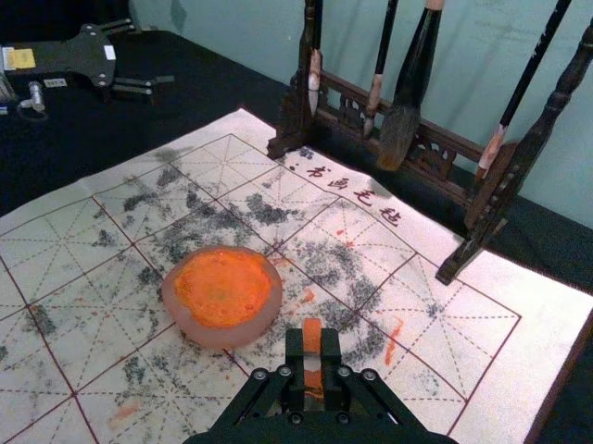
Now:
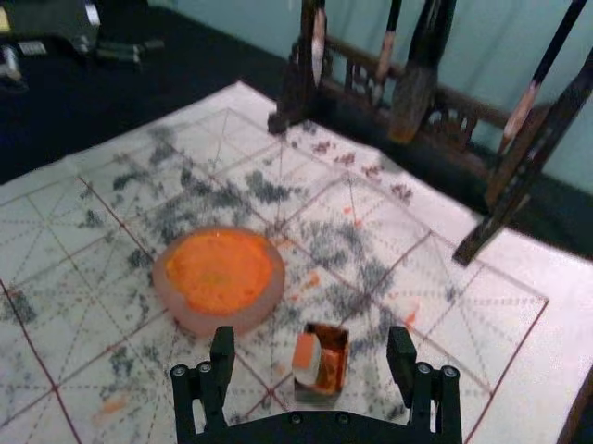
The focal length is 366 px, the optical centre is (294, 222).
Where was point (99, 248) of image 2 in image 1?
[112, 265]
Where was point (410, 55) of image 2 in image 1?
[396, 93]
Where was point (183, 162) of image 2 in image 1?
[189, 185]
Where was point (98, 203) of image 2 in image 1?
[110, 223]
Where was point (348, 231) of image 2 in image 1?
[341, 252]
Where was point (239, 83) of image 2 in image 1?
[241, 110]
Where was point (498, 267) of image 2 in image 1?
[476, 286]
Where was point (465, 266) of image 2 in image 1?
[446, 285]
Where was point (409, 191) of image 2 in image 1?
[397, 214]
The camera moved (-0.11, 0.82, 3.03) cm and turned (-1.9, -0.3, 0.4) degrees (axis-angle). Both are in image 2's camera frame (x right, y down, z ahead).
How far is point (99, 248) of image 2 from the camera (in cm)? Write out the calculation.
In image 1: (112, 265)
Lens distortion: small
Without the rotation = (112, 265) rotated by (1.9, 0.3, -0.4) degrees = (115, 254)
Disparity in x = 115 - 99 = 16 px
Pixels from centre = 115 - 294 = -179 px
Depth = (focal length * move right - pixels from centre * move ahead) / disparity = (366 * (-0.11) - (-179) * 3.03) / 16 = (-40.26 - (-542.37)) / 16 = 502.11 / 16 = 31.4 cm
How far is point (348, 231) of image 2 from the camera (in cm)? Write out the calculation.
In image 1: (341, 252)
Lens distortion: small
Without the rotation = (341, 252) rotated by (1.9, 0.3, -0.4) degrees = (343, 239)
Disparity in y = 239 - 231 = 8 px, too small to triangulate
Estimated depth ≈ 32.1 cm
